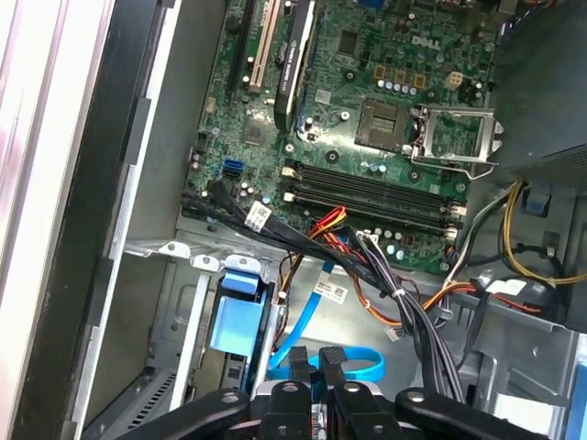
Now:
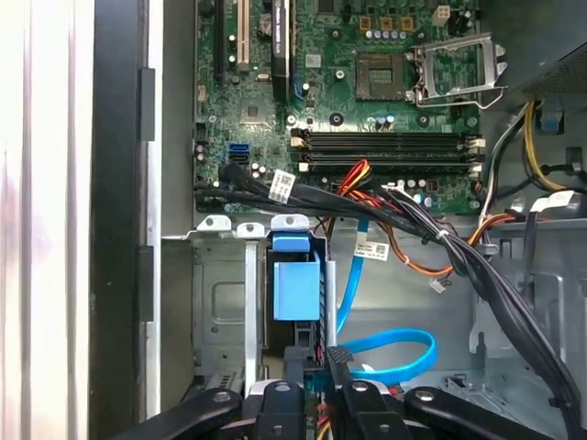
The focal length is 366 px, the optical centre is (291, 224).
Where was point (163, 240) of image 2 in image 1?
[125, 254]
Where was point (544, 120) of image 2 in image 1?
[530, 200]
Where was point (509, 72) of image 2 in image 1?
[502, 151]
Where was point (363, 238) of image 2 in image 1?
[325, 278]
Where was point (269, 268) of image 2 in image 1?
[216, 300]
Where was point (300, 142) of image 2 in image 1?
[291, 173]
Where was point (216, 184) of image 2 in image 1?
[205, 194]
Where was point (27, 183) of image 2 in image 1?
[31, 151]
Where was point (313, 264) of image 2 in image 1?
[257, 305]
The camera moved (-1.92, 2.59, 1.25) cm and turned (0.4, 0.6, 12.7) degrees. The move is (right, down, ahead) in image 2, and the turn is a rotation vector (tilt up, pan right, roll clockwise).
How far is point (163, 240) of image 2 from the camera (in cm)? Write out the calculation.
Same point in image 1: (125, 254)
Lens distortion: small
Corrected for the turn = (125, 254) rotated by (-0.4, -0.6, -12.7) degrees = (131, 293)
Shift in y = 293 - 240 = 53 px
Pixels from centre = 293 - 224 = 69 px
Depth = (focal length * move down - pixels from centre * move ahead) / shift = (366 * 2.59 - 69 * 1.25) / 53 = (947.94 - 86.25) / 53 = 861.69 / 53 = 16.3 cm
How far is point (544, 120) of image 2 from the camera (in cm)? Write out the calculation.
Same point in image 1: (530, 200)
Lens distortion: small
Corrected for the turn = (530, 200) rotated by (-0.4, -0.6, -12.7) degrees = (514, 152)
Shift in y = 152 - 120 = 32 px
Pixels from centre = 152 - 224 = -72 px
Depth = (focal length * move down - pixels from centre * move ahead) / shift = (366 * 2.59 - (-72) * 1.25) / 32 = (947.94 - (-90)) / 32 = 1037.94 / 32 = 32.4 cm
